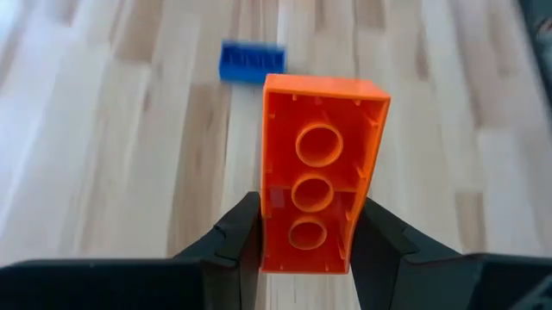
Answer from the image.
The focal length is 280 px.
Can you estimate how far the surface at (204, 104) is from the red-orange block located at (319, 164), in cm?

Roughly 22.7cm in a straight line.

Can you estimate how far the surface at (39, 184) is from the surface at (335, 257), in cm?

Roughly 27.2cm in a straight line.

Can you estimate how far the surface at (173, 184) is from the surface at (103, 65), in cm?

Roughly 15.1cm in a straight line.

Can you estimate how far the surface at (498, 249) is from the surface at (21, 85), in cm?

Roughly 48.5cm in a straight line.

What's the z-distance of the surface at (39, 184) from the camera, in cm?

It's about 24.3cm away.

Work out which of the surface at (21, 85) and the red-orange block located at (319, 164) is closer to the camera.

The red-orange block located at (319, 164) is closest.

